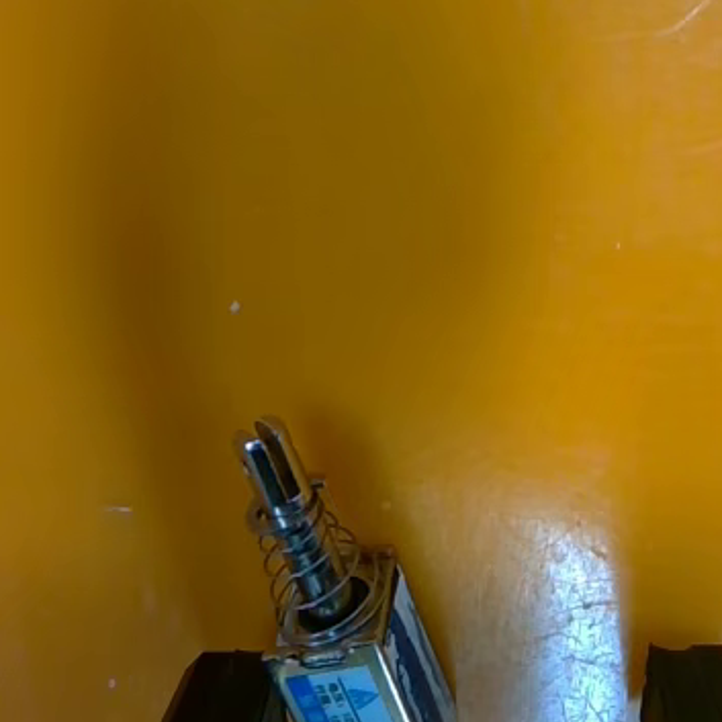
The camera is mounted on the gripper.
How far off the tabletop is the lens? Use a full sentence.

The lens's height over the tabletop is 7.7 centimetres.

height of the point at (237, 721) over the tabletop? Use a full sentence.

Relative to the tabletop, the height of the point at (237, 721) is 1.6 centimetres.

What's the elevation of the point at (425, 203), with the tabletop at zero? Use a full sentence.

Relative to the tabletop, the height of the point at (425, 203) is 0.0 centimetres.

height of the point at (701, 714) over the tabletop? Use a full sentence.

Measured up from the tabletop, the point at (701, 714) is at 1.6 centimetres.

